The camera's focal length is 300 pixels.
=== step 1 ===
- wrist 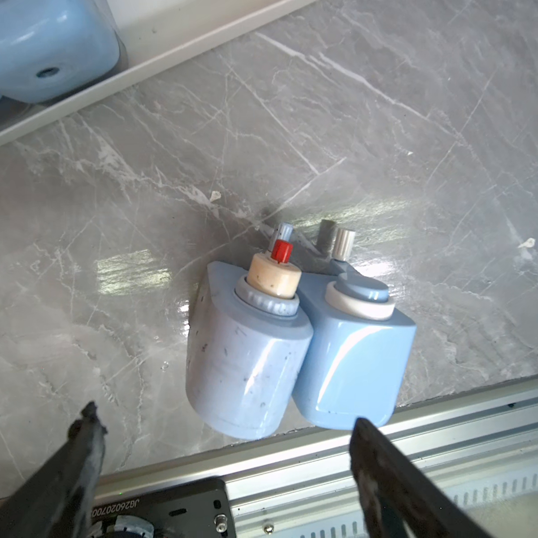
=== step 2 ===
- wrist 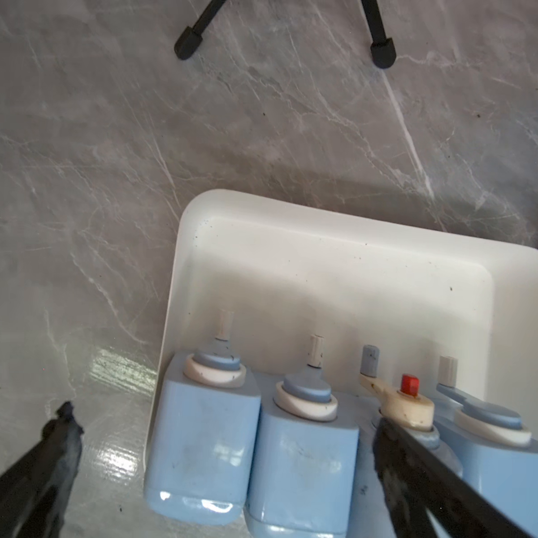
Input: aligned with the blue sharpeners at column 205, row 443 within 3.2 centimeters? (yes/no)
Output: no
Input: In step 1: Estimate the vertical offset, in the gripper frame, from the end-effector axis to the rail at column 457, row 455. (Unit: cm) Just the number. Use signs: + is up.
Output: -19.9
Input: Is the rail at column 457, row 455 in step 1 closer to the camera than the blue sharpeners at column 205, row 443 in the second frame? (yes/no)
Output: no
